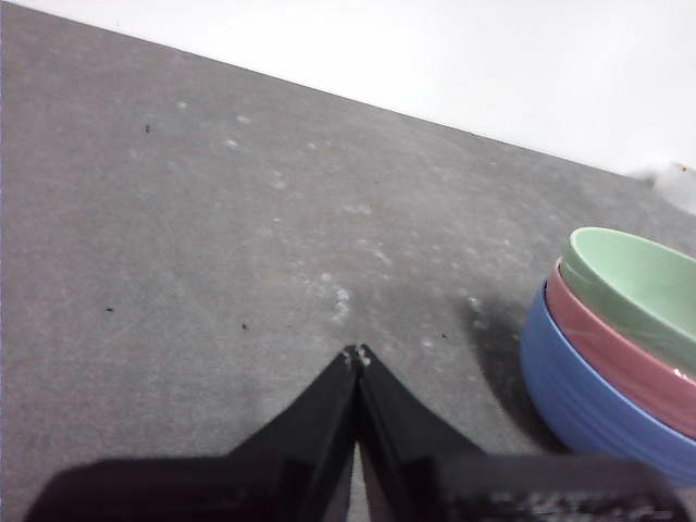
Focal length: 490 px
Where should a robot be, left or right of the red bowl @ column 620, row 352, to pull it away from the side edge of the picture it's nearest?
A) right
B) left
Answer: B
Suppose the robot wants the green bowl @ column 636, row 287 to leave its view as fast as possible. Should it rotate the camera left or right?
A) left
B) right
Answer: A
